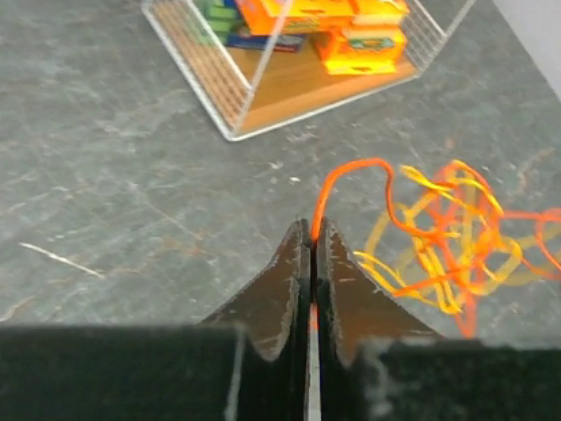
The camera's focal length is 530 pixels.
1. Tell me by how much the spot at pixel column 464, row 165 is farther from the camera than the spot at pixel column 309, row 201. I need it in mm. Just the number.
90
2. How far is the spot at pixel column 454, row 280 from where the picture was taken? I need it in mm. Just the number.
558
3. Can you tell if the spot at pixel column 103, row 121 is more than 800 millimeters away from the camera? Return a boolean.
false
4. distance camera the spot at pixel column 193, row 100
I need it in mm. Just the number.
561
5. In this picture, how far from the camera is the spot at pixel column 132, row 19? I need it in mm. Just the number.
586
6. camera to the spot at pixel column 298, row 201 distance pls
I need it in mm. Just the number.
544
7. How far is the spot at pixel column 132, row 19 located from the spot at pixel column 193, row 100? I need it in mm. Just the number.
123
